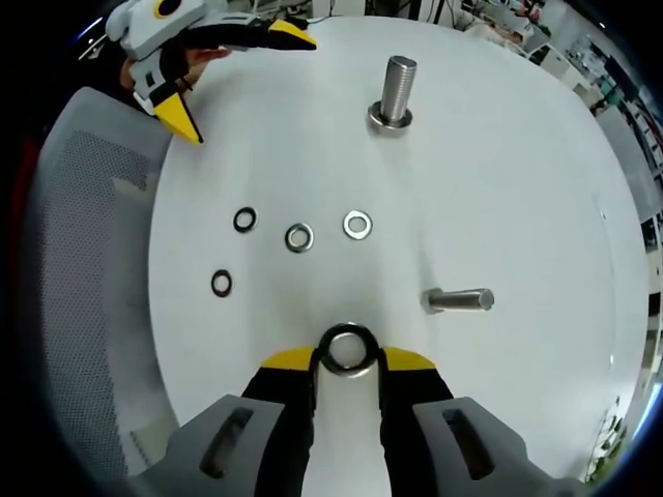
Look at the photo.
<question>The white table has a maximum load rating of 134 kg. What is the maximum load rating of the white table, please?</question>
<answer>134 kg</answer>
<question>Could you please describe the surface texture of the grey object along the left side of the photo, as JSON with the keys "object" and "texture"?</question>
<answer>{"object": "grey object on the left", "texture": "fine mesh-like pattern"}</answer>
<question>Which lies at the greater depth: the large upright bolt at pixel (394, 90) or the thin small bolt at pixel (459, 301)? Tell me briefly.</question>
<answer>I think the large upright bolt.</answer>
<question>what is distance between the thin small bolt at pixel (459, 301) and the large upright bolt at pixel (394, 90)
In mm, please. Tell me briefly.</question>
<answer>136 millimeters or so.</answer>
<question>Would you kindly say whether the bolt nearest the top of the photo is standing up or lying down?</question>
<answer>It is standing upright.</answer>
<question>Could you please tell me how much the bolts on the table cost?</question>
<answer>I'm sorry, but the price of the bolts can't be determined from the photo.</answer>
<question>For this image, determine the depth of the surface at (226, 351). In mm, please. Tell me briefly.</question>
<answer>That's 127 millimeters.</answer>
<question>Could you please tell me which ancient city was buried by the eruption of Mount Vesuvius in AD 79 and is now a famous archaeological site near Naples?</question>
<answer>That city was Pompeii.</answer>
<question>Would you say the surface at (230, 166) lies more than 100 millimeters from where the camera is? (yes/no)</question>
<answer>Yes</answer>
